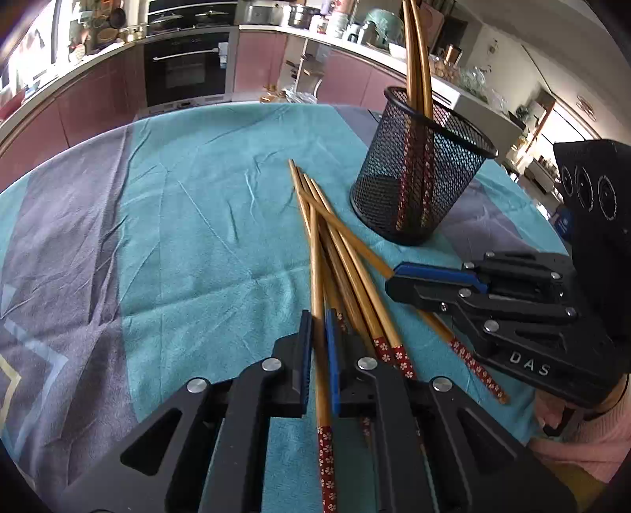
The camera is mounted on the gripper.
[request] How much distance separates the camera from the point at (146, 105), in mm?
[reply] About 1409 millimeters from the camera.
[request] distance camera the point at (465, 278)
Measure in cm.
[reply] 11.6 centimeters from the camera.
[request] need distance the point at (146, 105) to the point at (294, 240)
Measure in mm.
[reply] Best guess: 2327 millimeters.
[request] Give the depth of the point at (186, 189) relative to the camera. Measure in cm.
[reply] The point at (186, 189) sits about 16.1 centimeters away.
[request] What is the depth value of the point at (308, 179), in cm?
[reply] The point at (308, 179) sits about 19.2 centimeters away.
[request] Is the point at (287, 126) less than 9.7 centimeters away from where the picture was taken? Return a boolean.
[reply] false
